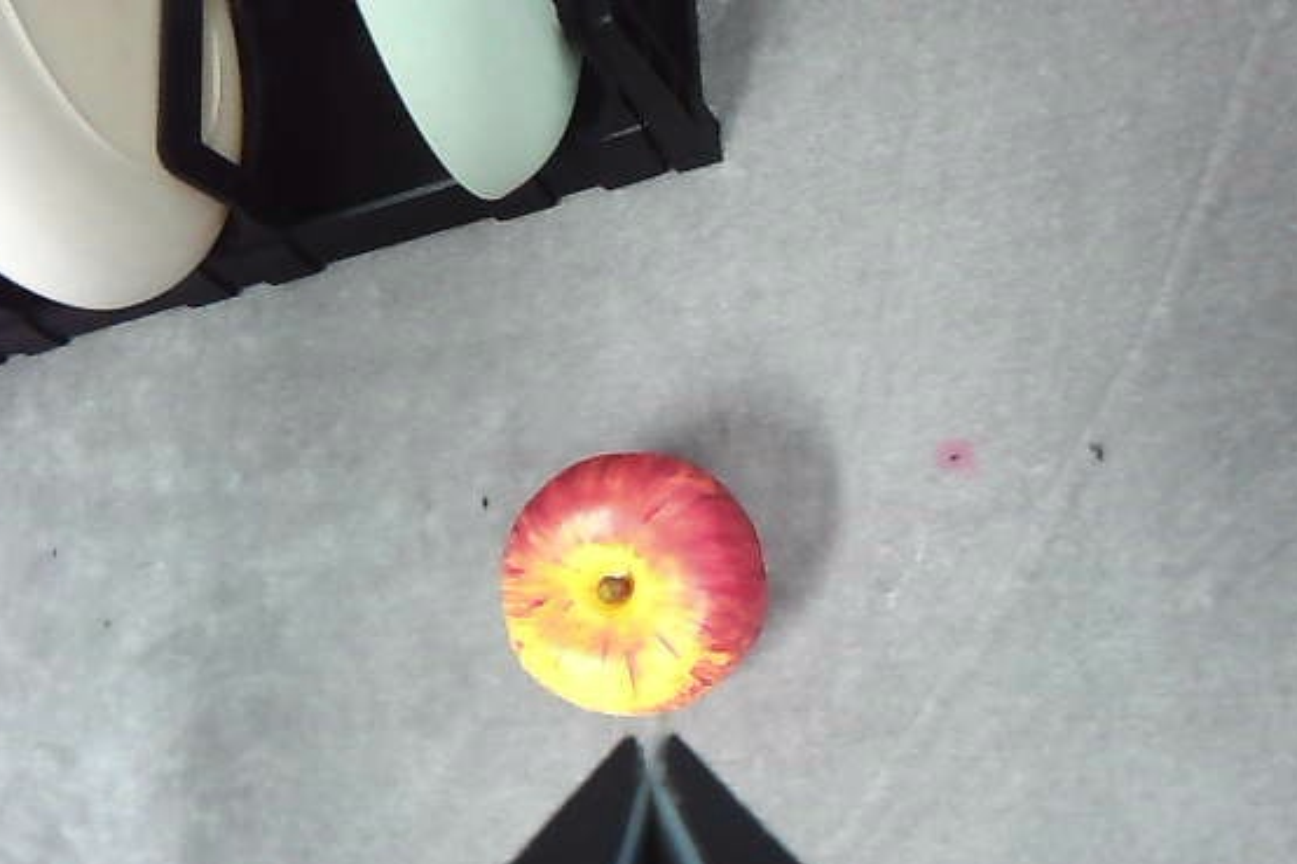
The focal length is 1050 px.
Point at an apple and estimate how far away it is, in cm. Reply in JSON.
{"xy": [633, 572], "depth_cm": 27.8}
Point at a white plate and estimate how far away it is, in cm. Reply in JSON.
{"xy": [19, 99], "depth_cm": 28.3}
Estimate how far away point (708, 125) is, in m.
0.338
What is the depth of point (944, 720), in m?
0.298
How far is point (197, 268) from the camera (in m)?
0.403
